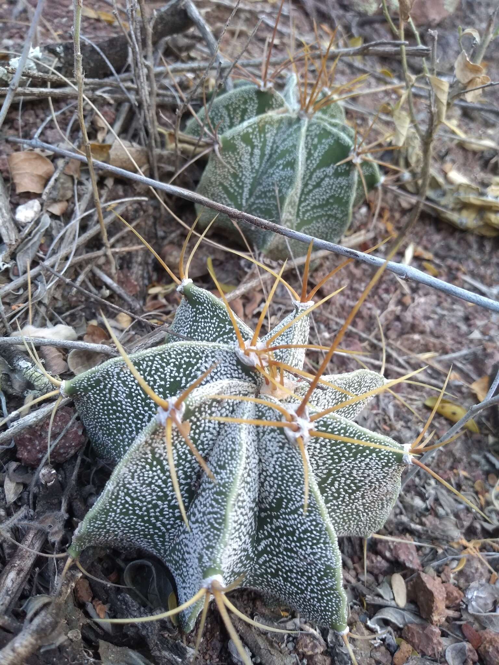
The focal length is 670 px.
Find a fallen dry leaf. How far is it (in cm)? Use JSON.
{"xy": [48, 332], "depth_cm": 31.9}
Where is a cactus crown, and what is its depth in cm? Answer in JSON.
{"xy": [285, 157], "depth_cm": 37.1}
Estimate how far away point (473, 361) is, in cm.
41.8
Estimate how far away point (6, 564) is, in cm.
26.7
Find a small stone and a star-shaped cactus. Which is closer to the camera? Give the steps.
Small stone: pixel (39, 439), depth ~ 28.9 cm
Star-shaped cactus: pixel (236, 459), depth ~ 24.3 cm
Comparison: 24.3 < 28.9
Answer: star-shaped cactus
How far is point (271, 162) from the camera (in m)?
0.380
